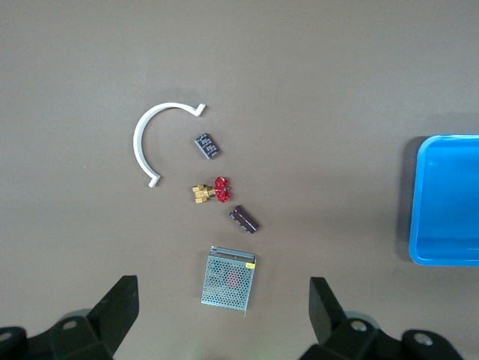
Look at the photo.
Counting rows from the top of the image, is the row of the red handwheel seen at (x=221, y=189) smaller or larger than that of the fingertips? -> Smaller
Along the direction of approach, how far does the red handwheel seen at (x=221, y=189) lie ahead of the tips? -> 40.6 centimeters
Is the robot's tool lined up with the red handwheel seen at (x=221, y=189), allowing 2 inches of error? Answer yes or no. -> Yes
